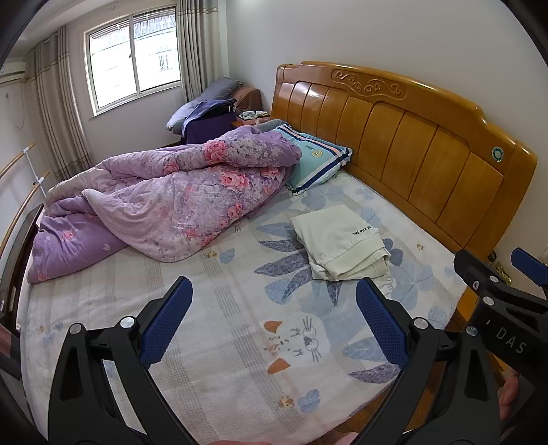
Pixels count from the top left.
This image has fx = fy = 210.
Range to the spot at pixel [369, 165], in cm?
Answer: Around 90.0 cm.
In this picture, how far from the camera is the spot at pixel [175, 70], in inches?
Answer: Approximately 80.7 in.
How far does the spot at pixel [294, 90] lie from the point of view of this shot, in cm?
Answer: Looks like 122.1 cm.
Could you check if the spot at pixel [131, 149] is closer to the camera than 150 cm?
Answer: No.
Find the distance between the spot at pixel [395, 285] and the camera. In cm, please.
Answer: 57.8 cm, roughly.
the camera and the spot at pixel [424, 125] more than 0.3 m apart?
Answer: Yes.
